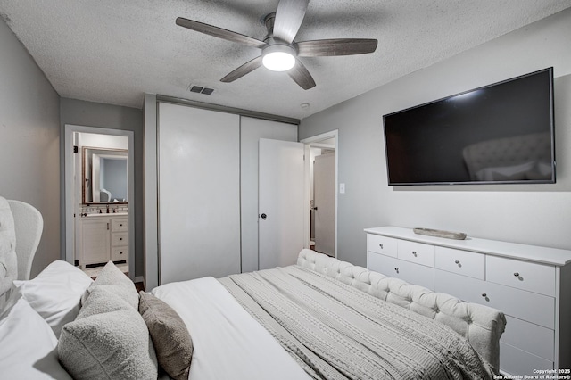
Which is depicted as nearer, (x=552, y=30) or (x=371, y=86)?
(x=552, y=30)

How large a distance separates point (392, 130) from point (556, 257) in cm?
163

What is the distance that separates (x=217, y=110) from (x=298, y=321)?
3017 mm

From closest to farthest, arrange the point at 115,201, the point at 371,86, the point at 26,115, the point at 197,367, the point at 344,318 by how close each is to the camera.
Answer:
the point at 197,367
the point at 344,318
the point at 26,115
the point at 371,86
the point at 115,201

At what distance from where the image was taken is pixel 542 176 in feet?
5.73

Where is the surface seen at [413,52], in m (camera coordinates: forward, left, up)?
(2.25, -1.11, 1.19)

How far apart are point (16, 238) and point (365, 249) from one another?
117 inches

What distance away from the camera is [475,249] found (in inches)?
71.2

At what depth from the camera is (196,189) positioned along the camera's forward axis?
3.42 m

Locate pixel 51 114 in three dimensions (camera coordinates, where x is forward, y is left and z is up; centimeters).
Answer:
(288, 260, 84)

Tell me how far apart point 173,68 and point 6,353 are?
245 centimetres

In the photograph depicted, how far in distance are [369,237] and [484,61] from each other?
1.79 meters

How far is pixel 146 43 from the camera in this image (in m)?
2.10

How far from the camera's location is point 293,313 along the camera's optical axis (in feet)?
4.88

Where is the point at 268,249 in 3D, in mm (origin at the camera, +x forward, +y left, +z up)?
(3867, 259, -883)

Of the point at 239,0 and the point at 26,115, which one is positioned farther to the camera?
the point at 26,115

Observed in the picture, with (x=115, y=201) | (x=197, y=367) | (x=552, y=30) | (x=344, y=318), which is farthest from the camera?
(x=115, y=201)

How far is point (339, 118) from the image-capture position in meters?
3.54

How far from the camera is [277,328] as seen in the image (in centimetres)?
134

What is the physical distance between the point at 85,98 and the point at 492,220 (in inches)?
183

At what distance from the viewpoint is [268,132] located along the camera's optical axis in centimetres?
404

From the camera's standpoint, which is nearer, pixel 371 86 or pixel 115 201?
pixel 371 86

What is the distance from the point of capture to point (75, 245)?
346cm
